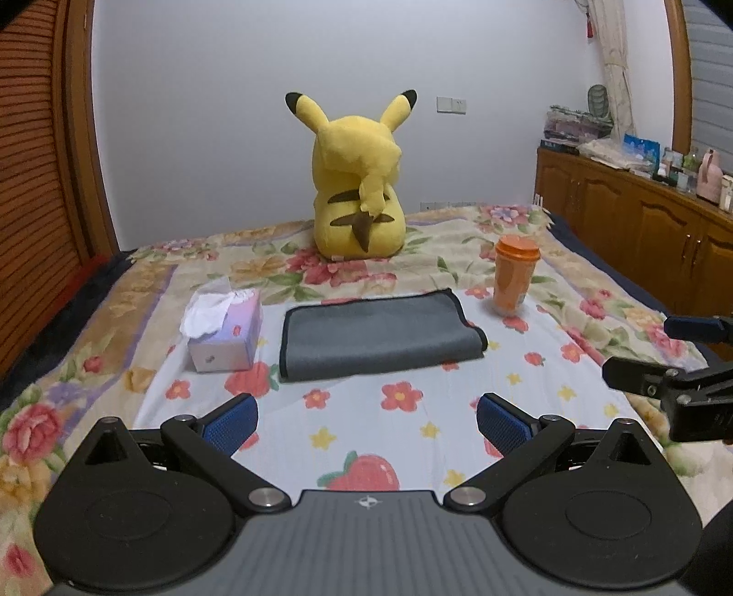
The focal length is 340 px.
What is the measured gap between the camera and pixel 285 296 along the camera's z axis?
2.329 feet

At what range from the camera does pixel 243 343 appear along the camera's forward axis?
0.451 m

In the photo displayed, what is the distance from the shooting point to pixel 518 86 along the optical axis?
150.7 cm

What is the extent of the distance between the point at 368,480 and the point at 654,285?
147.8cm

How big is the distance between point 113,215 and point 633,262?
8.958ft

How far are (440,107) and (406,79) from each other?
0.800ft

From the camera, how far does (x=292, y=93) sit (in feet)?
2.558

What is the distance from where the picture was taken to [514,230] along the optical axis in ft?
3.389

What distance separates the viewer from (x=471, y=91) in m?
1.519

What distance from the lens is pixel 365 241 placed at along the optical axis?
0.788 metres

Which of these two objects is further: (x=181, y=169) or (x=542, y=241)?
(x=181, y=169)

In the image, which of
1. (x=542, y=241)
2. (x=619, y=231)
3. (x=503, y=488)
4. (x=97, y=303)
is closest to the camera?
(x=503, y=488)

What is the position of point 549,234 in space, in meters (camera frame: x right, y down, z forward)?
(0.599, -0.279, 1.007)

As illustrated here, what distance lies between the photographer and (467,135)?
65.43 inches

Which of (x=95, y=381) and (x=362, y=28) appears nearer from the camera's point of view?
(x=95, y=381)

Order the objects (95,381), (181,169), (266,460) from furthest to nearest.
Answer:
1. (181,169)
2. (95,381)
3. (266,460)

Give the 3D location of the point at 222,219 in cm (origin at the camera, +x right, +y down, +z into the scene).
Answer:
(-80.5, -53.4, 168.6)

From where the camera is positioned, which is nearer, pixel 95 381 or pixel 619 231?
pixel 95 381

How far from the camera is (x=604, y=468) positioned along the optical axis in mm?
60

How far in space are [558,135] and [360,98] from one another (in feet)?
3.776

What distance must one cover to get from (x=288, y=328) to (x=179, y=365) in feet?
0.624

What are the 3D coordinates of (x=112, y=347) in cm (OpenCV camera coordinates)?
(-48.6, 5.5, 50.9)

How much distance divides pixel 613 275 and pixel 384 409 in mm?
801
